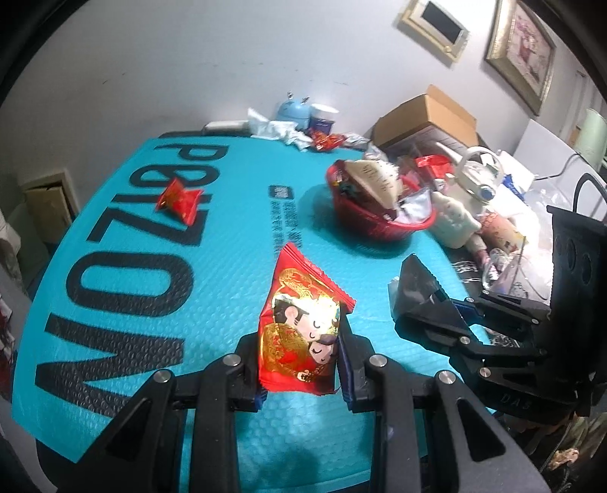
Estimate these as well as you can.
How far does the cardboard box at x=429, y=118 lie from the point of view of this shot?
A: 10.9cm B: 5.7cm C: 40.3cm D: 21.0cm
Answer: C
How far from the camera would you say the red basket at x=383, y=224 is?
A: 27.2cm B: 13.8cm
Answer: A
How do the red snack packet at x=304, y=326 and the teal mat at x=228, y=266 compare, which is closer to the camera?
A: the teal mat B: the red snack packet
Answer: B
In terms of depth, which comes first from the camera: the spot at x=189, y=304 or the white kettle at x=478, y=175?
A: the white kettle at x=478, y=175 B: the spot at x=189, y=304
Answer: B
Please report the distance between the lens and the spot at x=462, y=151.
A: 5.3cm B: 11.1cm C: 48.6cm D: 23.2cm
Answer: C
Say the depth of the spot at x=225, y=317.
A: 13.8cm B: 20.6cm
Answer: B
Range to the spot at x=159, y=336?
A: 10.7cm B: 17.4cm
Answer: B
